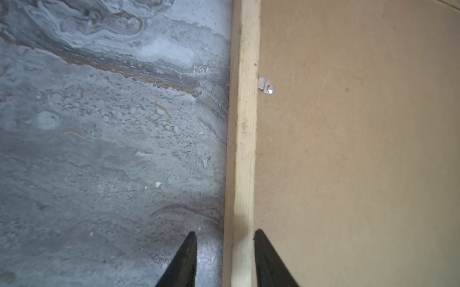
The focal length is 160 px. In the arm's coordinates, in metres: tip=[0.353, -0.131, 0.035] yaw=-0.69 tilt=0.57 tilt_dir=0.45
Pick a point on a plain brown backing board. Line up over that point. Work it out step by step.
Plain brown backing board: at (360, 149)
Going straight down, the gripper lands at: (214, 224)
Error right in the image ≈ 0.129 m
Error up in the image ≈ 0.052 m
Image right, in the arm's axes = (cos(yaw), sin(yaw)) = (cos(-0.69), sin(-0.69)) = (0.771, -0.637)
Image up, in the arm's axes = (-sin(yaw), cos(yaw)) = (0.637, 0.771)
Move = error right × image right + error up × image up = 0.129 × (0.771, -0.637) + 0.052 × (0.637, 0.771) = (0.133, -0.042) m
New position = tip + move = (0.353, -0.131) + (0.133, -0.042) = (0.486, -0.173) m
Length of the move = √(0.133² + (-0.042)²) = 0.139 m
Lined up to begin with (within 0.02 m)? 0.139 ≥ 0.02, so no
